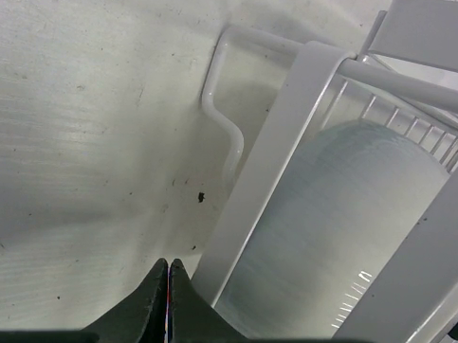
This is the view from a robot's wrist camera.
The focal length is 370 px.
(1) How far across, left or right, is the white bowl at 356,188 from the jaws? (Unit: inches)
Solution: 2.3 inches to the right
